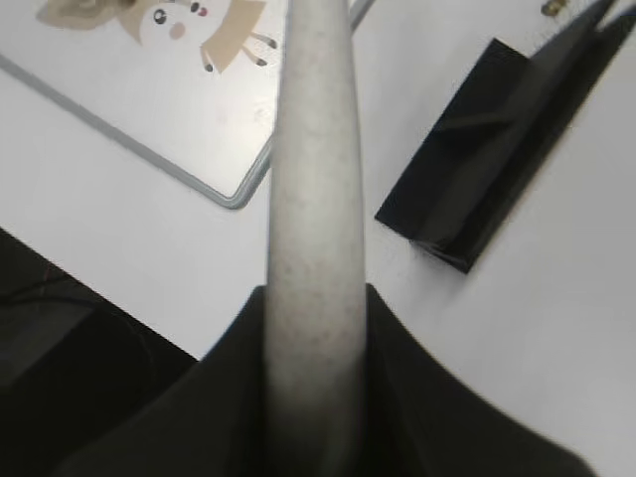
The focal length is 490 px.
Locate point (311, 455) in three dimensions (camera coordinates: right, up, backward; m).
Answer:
(-0.002, -0.044, -0.091)

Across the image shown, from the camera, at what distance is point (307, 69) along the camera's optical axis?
100mm

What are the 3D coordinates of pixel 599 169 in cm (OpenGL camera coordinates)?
(20.2, 3.7, -35.4)

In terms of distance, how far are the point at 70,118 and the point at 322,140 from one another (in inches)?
13.66

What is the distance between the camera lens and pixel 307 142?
96 millimetres

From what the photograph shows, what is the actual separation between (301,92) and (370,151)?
27.1 cm

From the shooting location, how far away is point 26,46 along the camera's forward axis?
376 mm

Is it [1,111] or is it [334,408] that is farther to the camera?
[1,111]

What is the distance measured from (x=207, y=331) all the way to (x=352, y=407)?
0.976 feet

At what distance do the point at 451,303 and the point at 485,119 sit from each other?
5.69 inches

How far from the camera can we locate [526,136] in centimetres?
24.3

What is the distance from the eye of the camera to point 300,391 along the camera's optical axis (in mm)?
91

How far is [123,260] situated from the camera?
1.235 feet

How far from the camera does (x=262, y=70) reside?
364mm

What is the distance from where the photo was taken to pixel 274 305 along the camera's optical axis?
0.096 meters

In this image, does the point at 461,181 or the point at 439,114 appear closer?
the point at 461,181

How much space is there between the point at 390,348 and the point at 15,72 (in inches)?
15.91

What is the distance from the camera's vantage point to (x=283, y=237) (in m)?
0.095

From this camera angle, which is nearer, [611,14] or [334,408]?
[334,408]

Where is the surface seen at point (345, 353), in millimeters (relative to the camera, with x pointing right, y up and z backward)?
(5, -25, -93)

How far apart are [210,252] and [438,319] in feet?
0.586

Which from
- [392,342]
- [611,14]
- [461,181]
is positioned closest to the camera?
[392,342]

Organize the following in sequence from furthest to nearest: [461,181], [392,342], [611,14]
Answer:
1. [611,14]
2. [461,181]
3. [392,342]
